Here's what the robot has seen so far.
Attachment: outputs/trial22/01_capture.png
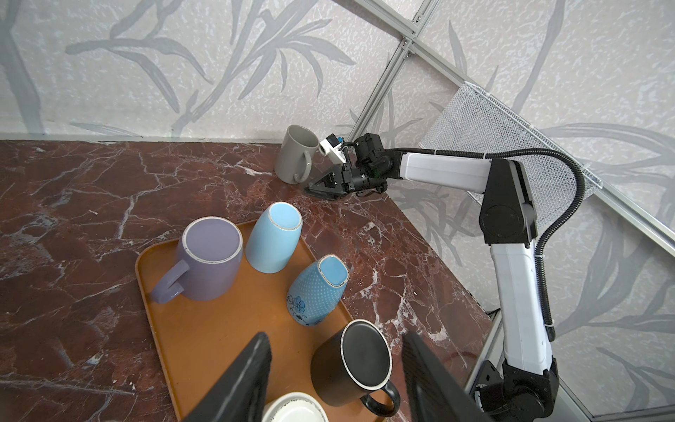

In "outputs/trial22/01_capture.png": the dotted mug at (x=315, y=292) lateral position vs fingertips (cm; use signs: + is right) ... -2.7
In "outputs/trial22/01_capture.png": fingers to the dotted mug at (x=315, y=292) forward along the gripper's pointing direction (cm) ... 20.4
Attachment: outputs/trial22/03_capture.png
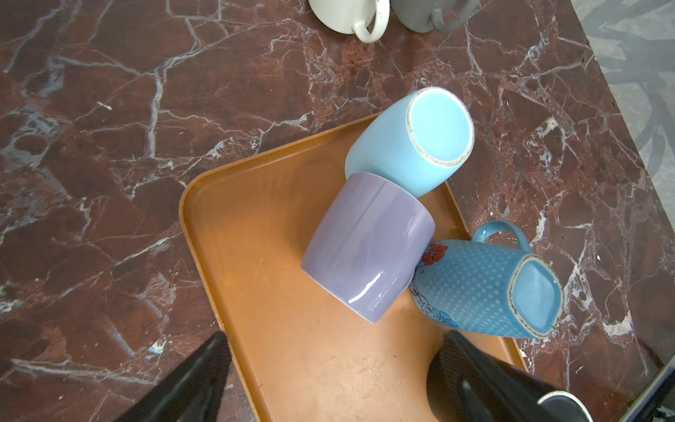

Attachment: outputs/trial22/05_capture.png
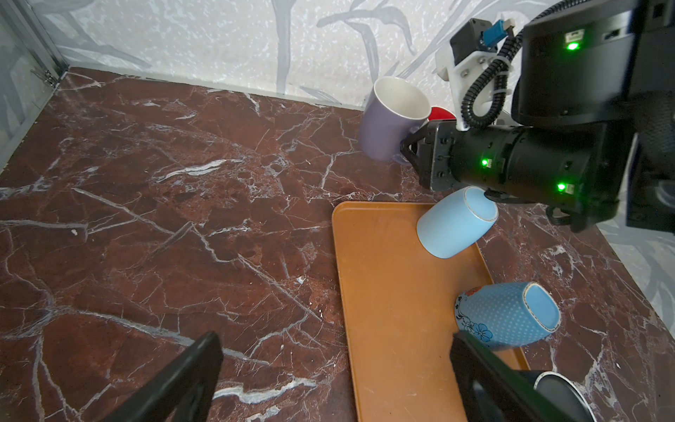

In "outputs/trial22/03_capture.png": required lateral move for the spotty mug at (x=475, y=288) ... right
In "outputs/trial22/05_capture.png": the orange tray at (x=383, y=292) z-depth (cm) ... 35.1
